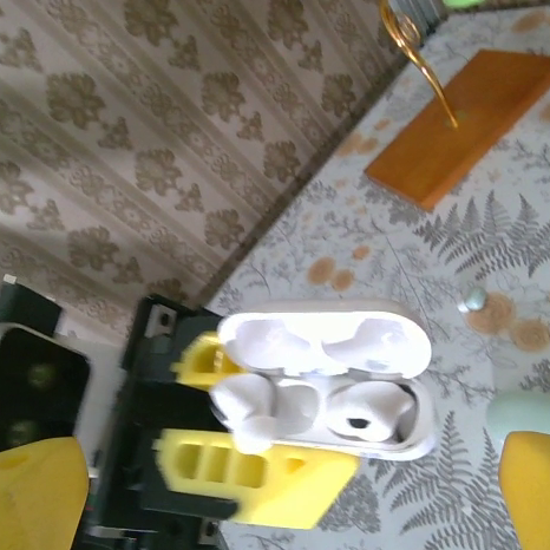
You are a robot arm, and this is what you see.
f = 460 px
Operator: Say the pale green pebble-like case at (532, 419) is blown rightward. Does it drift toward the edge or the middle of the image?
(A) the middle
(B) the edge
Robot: (B)
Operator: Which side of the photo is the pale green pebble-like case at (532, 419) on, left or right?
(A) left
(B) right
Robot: (B)
